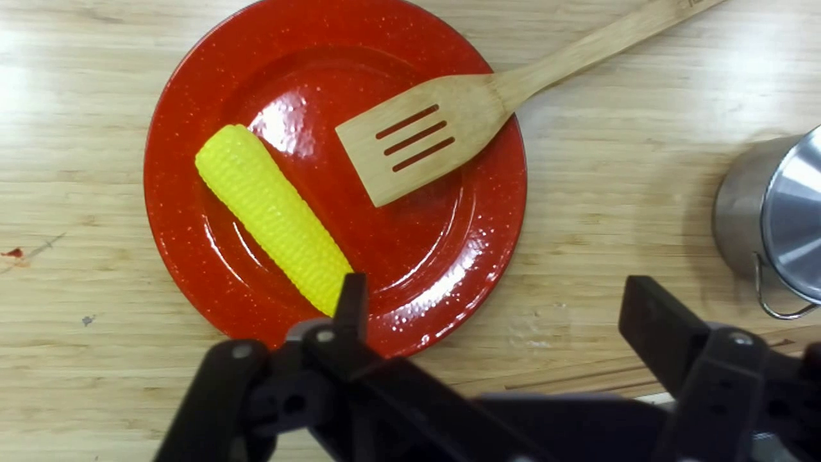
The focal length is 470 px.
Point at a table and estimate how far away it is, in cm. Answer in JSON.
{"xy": [578, 256], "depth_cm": 34.8}
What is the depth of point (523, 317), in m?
0.350
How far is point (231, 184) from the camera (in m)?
0.291
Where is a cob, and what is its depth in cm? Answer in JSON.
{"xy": [276, 219], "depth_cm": 29.4}
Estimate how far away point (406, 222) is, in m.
0.337
